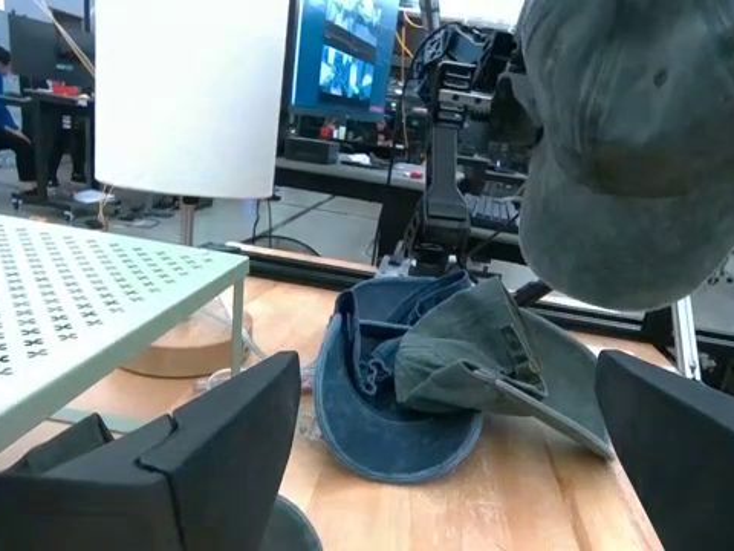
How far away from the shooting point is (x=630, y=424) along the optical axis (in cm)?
9.0

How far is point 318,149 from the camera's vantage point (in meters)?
1.254

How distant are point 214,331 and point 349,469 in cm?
21.0

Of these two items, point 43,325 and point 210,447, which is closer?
point 210,447

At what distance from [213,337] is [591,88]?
15.38 inches

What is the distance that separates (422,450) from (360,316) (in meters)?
0.261

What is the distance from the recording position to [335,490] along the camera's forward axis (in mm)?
351

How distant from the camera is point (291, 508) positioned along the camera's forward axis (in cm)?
28.9

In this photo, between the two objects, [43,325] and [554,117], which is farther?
[554,117]

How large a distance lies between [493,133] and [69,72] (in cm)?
436.2

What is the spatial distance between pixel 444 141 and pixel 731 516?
2.371ft

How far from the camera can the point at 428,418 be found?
429mm

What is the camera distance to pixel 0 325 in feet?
0.682

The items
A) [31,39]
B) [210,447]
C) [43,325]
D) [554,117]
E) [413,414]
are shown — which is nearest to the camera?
[210,447]

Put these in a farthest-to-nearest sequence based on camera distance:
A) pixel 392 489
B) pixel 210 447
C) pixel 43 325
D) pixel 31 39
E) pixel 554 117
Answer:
1. pixel 31 39
2. pixel 392 489
3. pixel 554 117
4. pixel 43 325
5. pixel 210 447

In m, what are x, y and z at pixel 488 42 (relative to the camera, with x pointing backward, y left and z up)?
(-0.528, -0.132, 0.252)

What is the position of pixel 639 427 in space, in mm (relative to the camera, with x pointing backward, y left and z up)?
(-87, -50, -28)

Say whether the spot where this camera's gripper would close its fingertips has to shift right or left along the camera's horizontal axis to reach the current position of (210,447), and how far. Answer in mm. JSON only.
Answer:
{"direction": "left", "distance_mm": 39}

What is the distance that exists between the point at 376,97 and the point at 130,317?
1591mm

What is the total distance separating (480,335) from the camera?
50.4 cm

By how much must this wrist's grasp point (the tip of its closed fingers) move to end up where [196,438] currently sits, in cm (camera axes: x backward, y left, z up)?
(4.0, 4.1, -0.2)

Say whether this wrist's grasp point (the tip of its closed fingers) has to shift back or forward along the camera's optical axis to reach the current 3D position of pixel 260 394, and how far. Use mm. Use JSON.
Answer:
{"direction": "back", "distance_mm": 23}

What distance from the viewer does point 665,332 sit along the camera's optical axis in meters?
0.734

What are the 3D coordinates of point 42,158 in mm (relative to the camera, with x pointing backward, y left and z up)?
(-3876, 2441, 880)

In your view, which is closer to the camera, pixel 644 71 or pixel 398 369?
pixel 644 71

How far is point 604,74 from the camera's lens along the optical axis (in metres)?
0.269

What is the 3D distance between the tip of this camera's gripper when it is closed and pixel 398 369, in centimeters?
35.8
